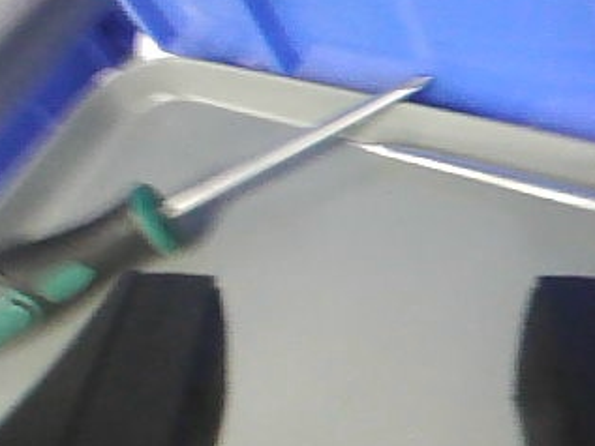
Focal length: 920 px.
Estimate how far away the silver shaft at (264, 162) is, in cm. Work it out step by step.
Physical size ≈ 10.0 cm
Endpoints: (164, 212), (427, 83)
Size in pixels = √((427 - 164)² + (212 - 83)²) = 293 px
Distance from the camera = focal length · physical size / size in pixels = 920 · 10.0 / 293 = 31.4 cm
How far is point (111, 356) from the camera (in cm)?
9.8
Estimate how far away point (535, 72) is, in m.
0.282
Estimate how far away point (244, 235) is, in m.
0.324
